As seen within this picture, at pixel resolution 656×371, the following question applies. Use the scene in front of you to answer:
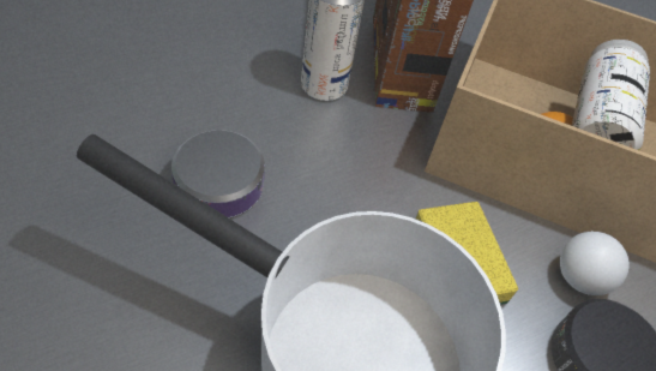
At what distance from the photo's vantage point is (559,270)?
570mm

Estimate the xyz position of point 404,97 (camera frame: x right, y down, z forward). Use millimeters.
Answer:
(84, -95, 658)

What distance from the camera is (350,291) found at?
529mm

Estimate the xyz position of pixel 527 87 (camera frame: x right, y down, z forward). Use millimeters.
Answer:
(235, -116, 715)

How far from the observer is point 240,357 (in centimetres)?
48.7

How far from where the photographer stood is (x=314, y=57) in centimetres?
62.0

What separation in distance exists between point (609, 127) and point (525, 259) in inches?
5.56

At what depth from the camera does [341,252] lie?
505 millimetres

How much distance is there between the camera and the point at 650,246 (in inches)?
22.65

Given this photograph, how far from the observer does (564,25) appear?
0.66 m

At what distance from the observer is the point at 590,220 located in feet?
1.91

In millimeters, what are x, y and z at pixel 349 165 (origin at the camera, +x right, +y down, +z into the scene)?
(22, -21, 618)

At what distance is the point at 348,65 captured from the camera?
0.64m

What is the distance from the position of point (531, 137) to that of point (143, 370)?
1.243 feet
